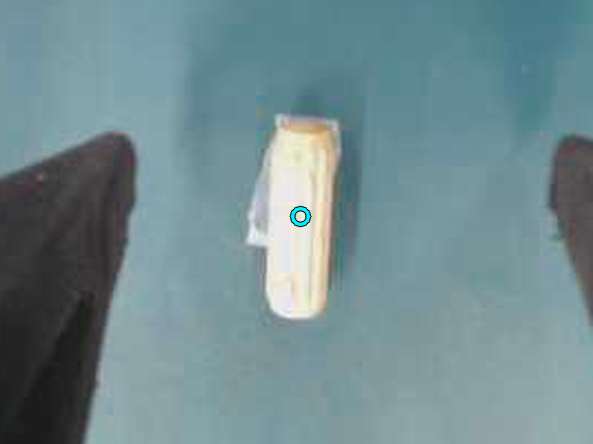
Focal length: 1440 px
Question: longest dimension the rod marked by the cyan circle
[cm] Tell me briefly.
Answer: around 2.2 centimeters

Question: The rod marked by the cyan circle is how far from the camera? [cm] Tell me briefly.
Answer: Its depth is about 15.3 centimeters.

